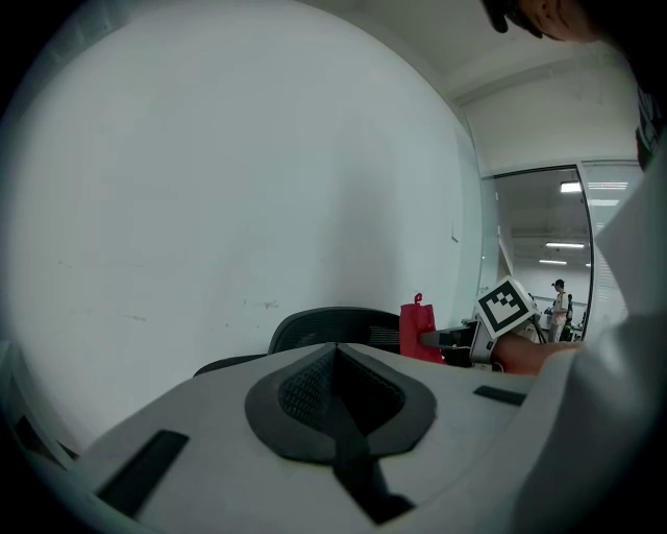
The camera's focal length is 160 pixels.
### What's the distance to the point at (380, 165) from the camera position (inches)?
16.3 in

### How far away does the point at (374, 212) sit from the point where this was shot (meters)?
0.410 m

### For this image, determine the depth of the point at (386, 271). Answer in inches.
17.3 in

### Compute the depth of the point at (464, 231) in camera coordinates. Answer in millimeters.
719 mm

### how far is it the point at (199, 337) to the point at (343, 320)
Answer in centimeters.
27.8 cm

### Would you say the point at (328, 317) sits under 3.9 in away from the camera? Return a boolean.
false

